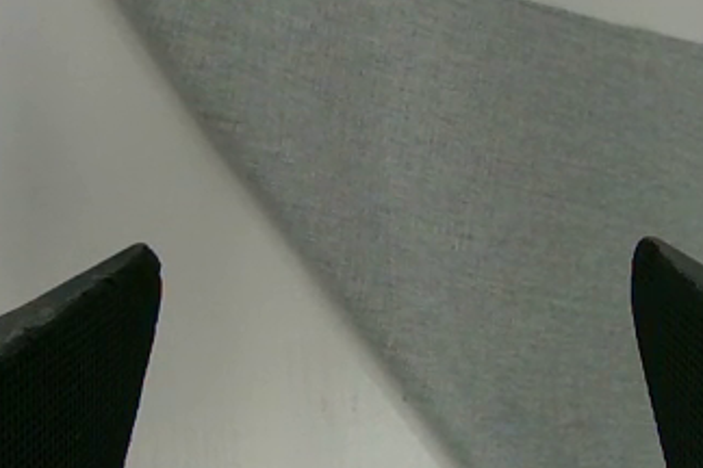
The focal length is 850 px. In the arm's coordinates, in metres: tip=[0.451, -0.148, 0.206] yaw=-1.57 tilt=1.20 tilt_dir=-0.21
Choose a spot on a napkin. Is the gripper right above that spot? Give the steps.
Napkin: pixel (515, 189)
Where the gripper would land: (148, 321)
Gap right in the picture ≈ 0.165 m
Gap up in the picture ≈ 0.066 m
Picture right, in the arm's axes = (cos(yaw), sin(yaw)) = (cos(-1.57), sin(-1.57)) = (0.001, -1.000)
Picture up, in the arm's axes = (-sin(yaw), cos(yaw)) = (1.000, 0.001)
Move = gap right × picture right + gap up × picture up = 0.165 × (0.001, -1.000) + 0.066 × (1.000, 0.001) = (0.066, -0.165) m
Target = tip + move = (0.451, -0.148) + (0.066, -0.165) = (0.517, -0.313) m
Distance to move = √(0.066² + (-0.165)²) = 0.178 m
Lined up (within 0.02 m)? 0.178 ≥ 0.02, so no
